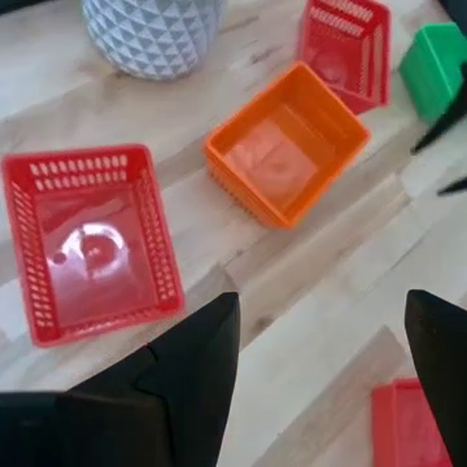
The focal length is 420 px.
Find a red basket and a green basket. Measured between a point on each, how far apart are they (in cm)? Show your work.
Red basket: pixel (345, 25), depth: about 56.6 cm
Green basket: pixel (449, 40), depth: about 59.9 cm
Difference in the image plane: about 15.4 cm
Depth difference = 59.9 - 56.6 = 3.3 cm
Total distance = sqrt(difference in the image plane^2 + depth difference^2) = sqrt(15.4^2 + 3.3^2) = 15.7 cm
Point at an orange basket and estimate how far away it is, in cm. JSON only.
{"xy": [284, 147], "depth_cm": 48.7}
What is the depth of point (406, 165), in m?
0.57
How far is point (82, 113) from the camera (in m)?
0.41
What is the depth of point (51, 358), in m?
0.35
